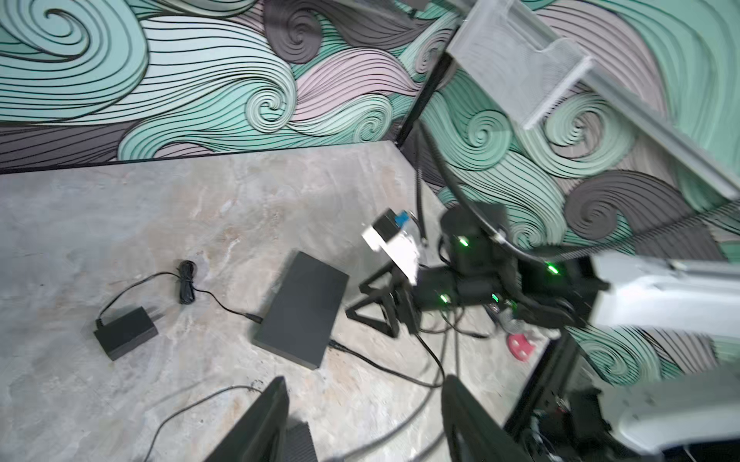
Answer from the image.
**Question:** Tell me the distance from the camera to the spot at pixel [257, 266]. Give it in inches.
**Answer:** It's about 17.7 inches away.

**Question:** 9 inches — is the spot at pixel [165, 233] closer than that to the camera?
**Answer:** No.

**Question:** Please tell me the depth of the spot at pixel [207, 180] as seen from the camera. Give it in inches.
**Answer:** Depth: 19.9 inches.

**Question:** what is the distance from camera to the spot at pixel [365, 44] minus the distance to the spot at pixel [161, 403]
Give it in inches.
**Answer:** It's 11.1 inches farther away.

